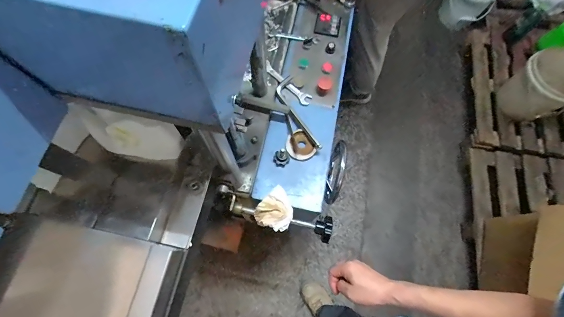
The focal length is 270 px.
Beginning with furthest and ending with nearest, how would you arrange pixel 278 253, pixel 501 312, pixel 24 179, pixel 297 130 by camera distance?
pixel 278 253
pixel 297 130
pixel 501 312
pixel 24 179

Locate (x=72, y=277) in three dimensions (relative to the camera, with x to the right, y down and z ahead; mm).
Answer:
(-1544, 876, 1995)

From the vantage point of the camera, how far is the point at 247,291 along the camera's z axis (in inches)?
49.84

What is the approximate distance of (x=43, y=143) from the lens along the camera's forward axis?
0.290m

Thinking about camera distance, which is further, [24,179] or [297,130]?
[297,130]

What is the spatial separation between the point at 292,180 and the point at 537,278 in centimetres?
122.5

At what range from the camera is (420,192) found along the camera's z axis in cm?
137.1

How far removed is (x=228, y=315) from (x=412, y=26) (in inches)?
54.42

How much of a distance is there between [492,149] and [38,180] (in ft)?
5.941

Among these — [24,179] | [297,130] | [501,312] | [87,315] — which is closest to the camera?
[24,179]

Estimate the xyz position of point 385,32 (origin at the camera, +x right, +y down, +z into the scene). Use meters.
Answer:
(0.399, -0.488, 1.049)

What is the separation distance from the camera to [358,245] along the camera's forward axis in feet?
4.337

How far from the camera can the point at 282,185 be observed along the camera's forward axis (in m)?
0.629

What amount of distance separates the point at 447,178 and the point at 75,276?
2.521m

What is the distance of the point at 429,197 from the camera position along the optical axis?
136.3 centimetres

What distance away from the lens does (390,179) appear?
1.387 m

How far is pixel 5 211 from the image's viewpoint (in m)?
0.265

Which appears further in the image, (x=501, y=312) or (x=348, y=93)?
(x=348, y=93)

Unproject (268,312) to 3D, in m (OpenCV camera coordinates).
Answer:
(-0.062, 0.703, 1.237)

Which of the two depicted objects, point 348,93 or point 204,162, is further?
point 348,93

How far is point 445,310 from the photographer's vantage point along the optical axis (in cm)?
41.5

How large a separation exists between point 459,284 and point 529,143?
81.9cm

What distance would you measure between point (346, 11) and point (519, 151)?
1.304m
